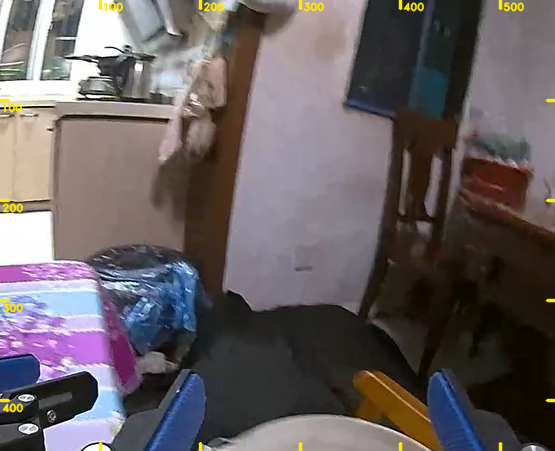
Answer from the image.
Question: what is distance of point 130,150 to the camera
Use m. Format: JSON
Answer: {"result_m": 1.30}

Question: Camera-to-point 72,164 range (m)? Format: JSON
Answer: {"result_m": 1.22}

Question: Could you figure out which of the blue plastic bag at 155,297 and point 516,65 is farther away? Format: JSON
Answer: {"result": "point 516,65"}

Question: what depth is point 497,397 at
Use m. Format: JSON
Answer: {"result_m": 0.93}

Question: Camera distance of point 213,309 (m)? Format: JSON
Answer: {"result_m": 1.22}

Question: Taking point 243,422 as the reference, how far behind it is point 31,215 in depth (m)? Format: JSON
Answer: {"result_m": 1.56}

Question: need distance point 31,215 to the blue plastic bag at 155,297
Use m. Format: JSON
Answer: {"result_m": 1.96}

